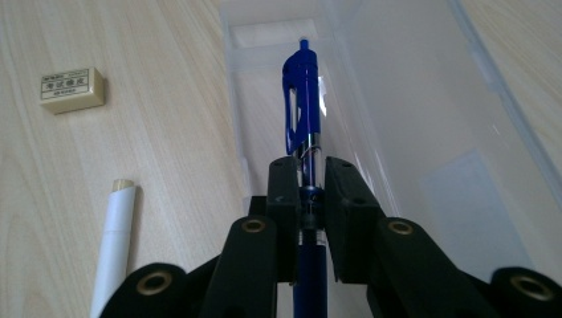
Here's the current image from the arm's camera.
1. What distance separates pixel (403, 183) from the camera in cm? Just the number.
15.3
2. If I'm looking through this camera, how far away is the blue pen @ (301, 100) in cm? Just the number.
10.1
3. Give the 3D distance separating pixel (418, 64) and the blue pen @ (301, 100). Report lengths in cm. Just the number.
6.4
